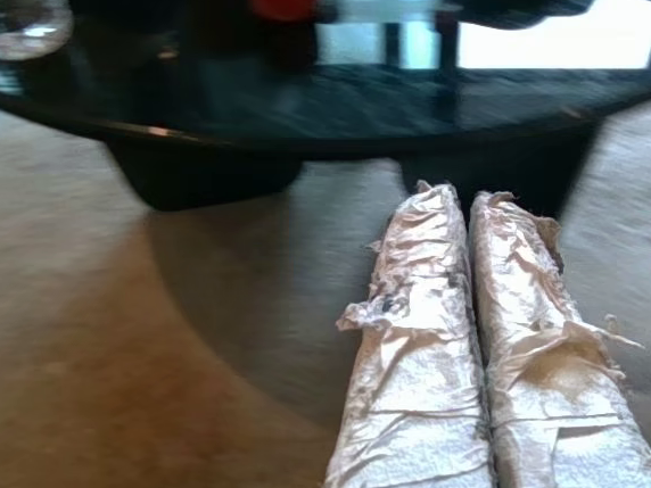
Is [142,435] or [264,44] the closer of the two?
[264,44]

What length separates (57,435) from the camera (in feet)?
2.730

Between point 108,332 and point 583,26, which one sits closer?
point 583,26

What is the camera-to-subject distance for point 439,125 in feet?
1.528

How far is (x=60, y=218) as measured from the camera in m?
1.056

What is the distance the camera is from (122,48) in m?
0.545

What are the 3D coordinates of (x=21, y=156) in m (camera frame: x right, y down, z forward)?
(-0.455, -0.131, 1.156)

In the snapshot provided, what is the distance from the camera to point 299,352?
2.866 feet

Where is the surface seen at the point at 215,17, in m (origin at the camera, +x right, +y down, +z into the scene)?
(-0.082, -0.171, 0.567)

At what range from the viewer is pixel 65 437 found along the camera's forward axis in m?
0.829

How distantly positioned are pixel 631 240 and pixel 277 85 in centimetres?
63.7

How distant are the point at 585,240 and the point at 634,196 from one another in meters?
0.121

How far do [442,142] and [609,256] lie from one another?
1.849 ft

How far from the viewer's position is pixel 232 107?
49.1 centimetres

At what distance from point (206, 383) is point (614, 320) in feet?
1.622

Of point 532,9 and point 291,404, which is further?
point 291,404

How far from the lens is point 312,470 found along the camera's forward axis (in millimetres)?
775

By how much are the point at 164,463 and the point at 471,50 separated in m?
0.539

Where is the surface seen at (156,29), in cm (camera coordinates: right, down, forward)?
(-12.3, -15.9, 55.9)

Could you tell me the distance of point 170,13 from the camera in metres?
0.573

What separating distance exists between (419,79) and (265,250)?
51.6cm
